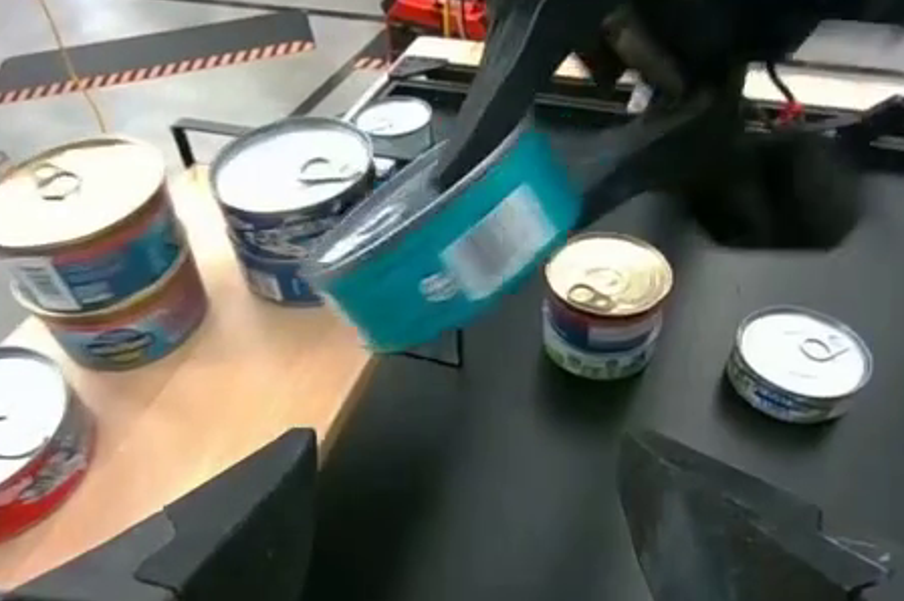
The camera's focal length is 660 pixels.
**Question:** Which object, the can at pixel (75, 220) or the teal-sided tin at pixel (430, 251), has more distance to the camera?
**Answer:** The more distant is the can.

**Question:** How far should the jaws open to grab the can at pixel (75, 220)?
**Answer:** Somewhere near 0.074 meters.

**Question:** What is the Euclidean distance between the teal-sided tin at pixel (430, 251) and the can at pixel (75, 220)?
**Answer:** ~0.184 meters

